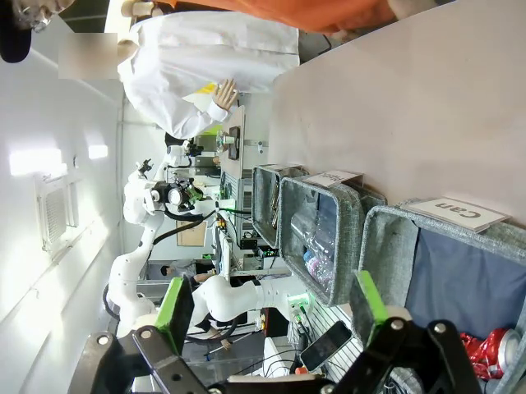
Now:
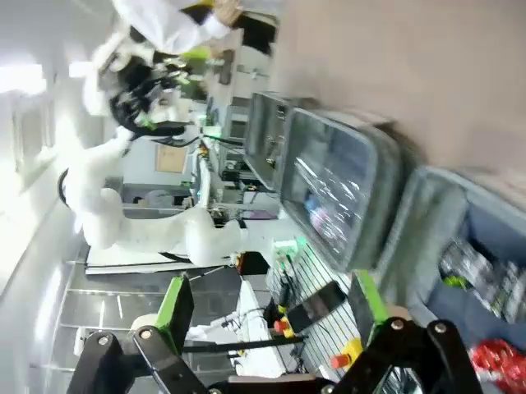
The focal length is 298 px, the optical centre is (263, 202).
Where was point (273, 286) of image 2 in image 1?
[293, 338]
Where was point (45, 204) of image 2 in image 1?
[73, 280]
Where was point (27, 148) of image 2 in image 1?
[52, 227]
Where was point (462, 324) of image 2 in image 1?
hidden
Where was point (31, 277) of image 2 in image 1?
[61, 348]
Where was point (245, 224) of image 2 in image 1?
[259, 282]
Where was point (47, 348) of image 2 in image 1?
out of view
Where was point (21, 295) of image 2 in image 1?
[52, 365]
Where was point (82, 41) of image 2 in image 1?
[98, 124]
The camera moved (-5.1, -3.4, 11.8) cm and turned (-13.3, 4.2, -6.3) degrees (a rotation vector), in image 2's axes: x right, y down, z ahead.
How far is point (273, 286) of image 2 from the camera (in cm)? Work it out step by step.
In image 1: (293, 338)
Lens distortion: too large to triangulate
Estimated depth ≈ 119.3 cm
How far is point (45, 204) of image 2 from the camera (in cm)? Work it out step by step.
In image 1: (73, 280)
Lens distortion: too large to triangulate
Estimated depth ≈ 255.8 cm
